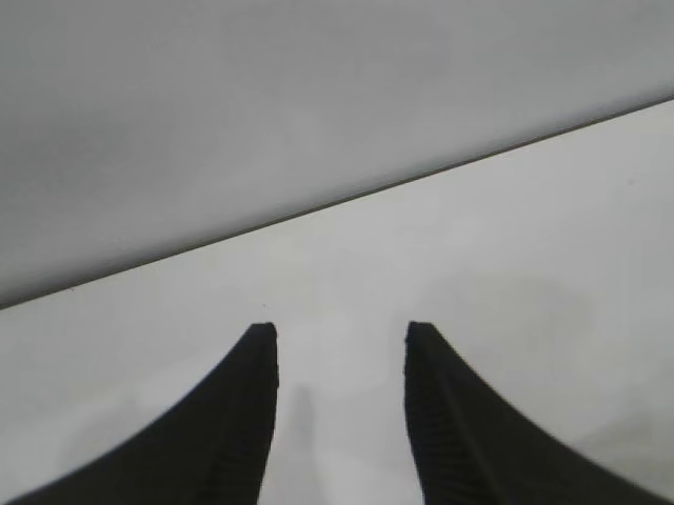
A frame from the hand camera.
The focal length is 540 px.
need distance the spot at column 566, row 38 to the plain grey wall near column 263, row 104
Reply in plain English.
=> Straight-line distance, the spot at column 566, row 38 to the plain grey wall near column 263, row 104: 6.7 inches.
need distance the spot at column 277, row 185 to the spot at column 105, row 99
Reply in plain English.
=> Straight-line distance, the spot at column 277, row 185 to the spot at column 105, row 99: 4.4 inches.
need distance the spot at column 440, row 178 to the spot at column 12, row 129
Reply in plain English.
=> Straight-line distance, the spot at column 440, row 178 to the spot at column 12, row 129: 9.3 inches.
need distance the spot at column 315, row 21 to the spot at column 167, row 437
Reply in plain English.
=> Straight-line distance, the spot at column 315, row 21 to the spot at column 167, row 437: 7.0 inches.
Of the spot at column 105, row 99 and the plain grey wall near column 263, row 104, which one is farther from the camera? Use a full sentence.
=> Between the plain grey wall near column 263, row 104 and the spot at column 105, row 99, the one lying at greater depth is the plain grey wall near column 263, row 104.
What's the depth of the spot at column 440, row 178 in this frame? Use a full sentence.
=> The spot at column 440, row 178 is at a depth of 13.8 inches.
please estimate depth for the spot at column 167, row 437
Use a full sentence.
=> Measured from the camera, the spot at column 167, row 437 is 3.0 inches away.
